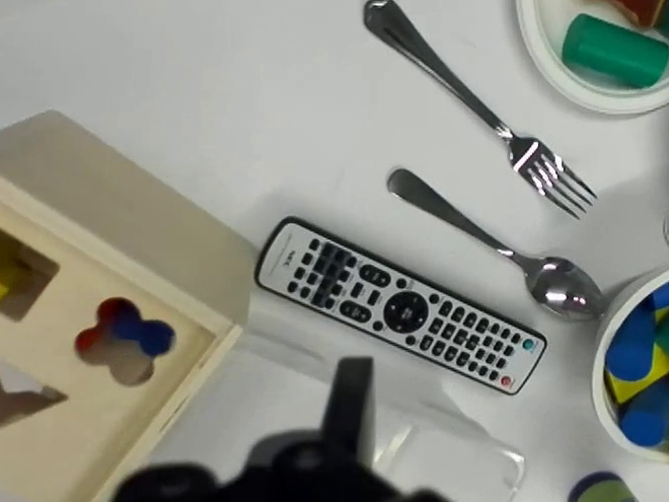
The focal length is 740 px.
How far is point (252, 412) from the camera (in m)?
0.516
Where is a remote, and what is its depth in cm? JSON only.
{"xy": [328, 275], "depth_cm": 46.6}
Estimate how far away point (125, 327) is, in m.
0.355
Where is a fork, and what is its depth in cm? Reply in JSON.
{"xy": [540, 165], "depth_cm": 48.8}
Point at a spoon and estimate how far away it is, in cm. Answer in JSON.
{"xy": [559, 282], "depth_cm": 51.2}
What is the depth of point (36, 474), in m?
0.364
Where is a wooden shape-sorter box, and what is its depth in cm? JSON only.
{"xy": [41, 323], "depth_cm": 33.9}
